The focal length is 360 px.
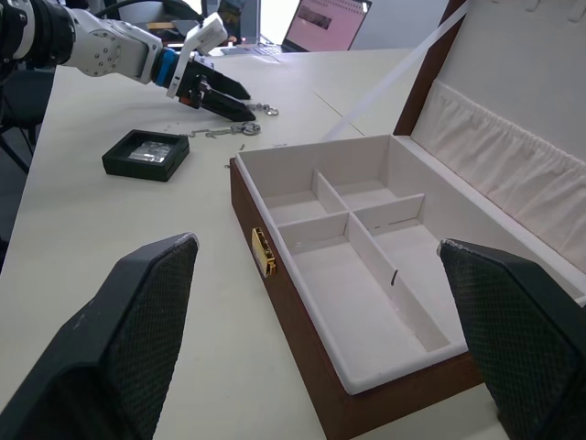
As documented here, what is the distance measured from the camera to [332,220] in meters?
0.301

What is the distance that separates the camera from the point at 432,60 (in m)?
0.325

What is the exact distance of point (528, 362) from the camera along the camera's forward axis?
0.067m

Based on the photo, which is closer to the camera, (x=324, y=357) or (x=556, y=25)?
(x=324, y=357)

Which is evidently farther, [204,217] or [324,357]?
[204,217]

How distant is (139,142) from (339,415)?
0.360 meters

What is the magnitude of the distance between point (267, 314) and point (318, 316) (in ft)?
0.244

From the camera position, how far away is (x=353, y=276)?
0.931ft

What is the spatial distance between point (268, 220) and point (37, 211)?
231mm

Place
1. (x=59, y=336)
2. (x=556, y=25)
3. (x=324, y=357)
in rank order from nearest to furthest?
(x=59, y=336), (x=324, y=357), (x=556, y=25)

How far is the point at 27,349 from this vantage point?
224 mm

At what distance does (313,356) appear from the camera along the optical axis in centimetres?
19.6

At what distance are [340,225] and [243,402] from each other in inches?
6.25

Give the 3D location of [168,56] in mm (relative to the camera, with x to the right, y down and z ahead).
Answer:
(-156, -200, 442)

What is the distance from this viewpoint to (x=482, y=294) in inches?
3.23

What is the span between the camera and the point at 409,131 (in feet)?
1.197

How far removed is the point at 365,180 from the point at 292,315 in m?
0.206

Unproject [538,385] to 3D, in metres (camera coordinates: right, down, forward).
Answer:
(0.044, 0.030, 0.064)

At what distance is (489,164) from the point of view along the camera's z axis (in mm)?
292

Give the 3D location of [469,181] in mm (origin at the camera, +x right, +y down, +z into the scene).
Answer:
(152, -31, 310)

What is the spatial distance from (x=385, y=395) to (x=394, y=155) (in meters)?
0.247

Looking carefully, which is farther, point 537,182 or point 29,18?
point 29,18

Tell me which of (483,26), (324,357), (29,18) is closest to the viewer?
(324,357)
